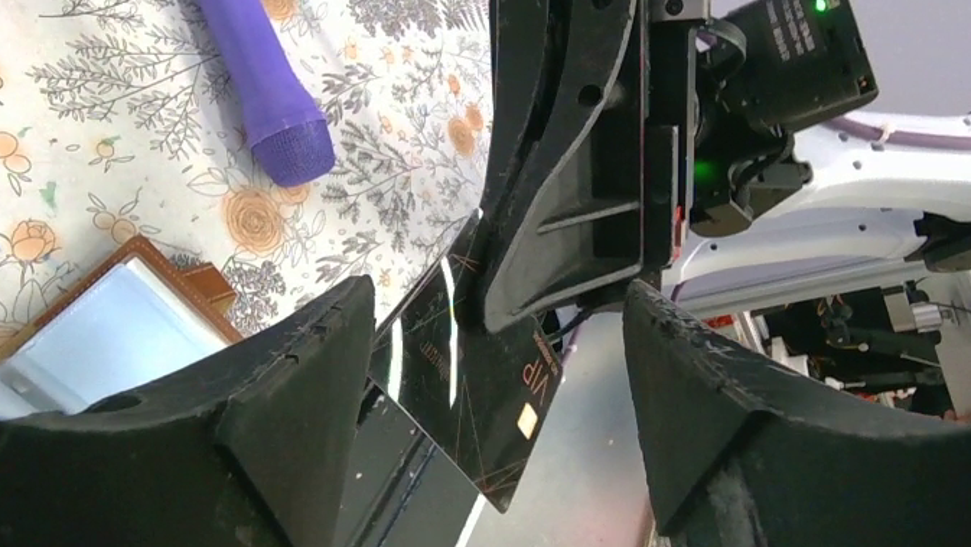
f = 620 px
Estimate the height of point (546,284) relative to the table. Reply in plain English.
Its height is 21.3 centimeters.

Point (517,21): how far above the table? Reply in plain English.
Its height is 22.1 centimeters.

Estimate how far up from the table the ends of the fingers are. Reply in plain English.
I'd estimate 22.4 centimeters.

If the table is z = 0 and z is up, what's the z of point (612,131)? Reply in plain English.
It's 23.8 centimeters up.

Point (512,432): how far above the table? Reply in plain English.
Its height is 19.3 centimeters.

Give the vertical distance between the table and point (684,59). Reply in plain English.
Its height is 26.4 centimeters.

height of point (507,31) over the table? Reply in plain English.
Its height is 21.7 centimeters.

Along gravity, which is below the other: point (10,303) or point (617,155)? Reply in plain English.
Point (10,303) is lower.

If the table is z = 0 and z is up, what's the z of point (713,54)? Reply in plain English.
Its height is 26.6 centimeters.

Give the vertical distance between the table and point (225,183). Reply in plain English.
It's 0.0 centimeters up.

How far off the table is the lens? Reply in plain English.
The camera is at 30.4 centimeters.

